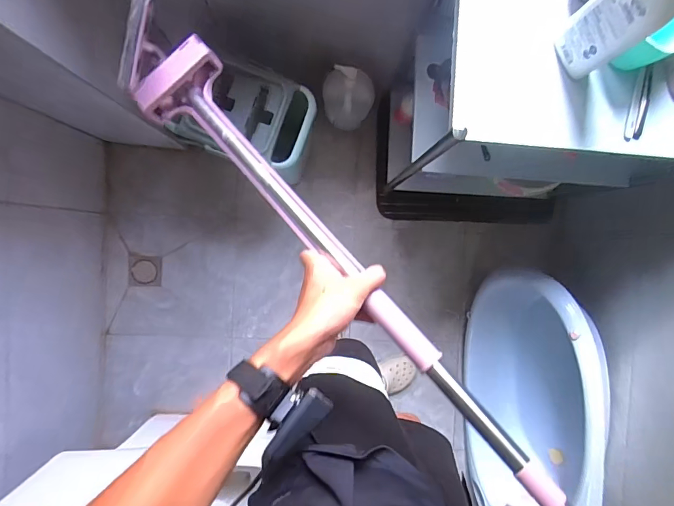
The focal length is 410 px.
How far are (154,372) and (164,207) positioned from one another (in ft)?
1.785

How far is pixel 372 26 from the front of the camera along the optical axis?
3.617 feet

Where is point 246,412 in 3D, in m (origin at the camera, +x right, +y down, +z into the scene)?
(-0.077, 0.140, 0.370)

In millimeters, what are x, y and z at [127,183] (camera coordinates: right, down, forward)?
(-656, -221, 1397)

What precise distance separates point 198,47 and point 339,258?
357 mm

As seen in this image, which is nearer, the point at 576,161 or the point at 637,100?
the point at 637,100

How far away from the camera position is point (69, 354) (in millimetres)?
1235

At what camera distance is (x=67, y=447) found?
1.234 m

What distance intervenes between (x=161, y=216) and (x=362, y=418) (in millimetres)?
1069

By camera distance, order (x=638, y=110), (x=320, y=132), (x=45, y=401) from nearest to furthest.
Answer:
(x=638, y=110)
(x=45, y=401)
(x=320, y=132)

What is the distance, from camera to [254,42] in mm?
1086

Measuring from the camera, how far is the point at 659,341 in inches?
40.74

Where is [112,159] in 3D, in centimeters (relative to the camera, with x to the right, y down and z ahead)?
(-68.8, -29.2, 137.7)

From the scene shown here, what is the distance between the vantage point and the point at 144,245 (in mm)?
1421

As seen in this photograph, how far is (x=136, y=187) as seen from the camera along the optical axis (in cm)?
140.0

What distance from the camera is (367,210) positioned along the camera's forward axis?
144.8 centimetres

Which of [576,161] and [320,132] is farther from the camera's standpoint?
[320,132]

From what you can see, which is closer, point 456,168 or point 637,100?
point 637,100

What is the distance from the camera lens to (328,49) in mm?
1142

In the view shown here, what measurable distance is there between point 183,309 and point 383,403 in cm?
96.5

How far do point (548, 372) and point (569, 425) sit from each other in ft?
0.554

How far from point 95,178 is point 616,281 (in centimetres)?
159.6

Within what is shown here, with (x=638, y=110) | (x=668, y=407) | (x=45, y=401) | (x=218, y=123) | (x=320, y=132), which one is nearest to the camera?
(x=218, y=123)
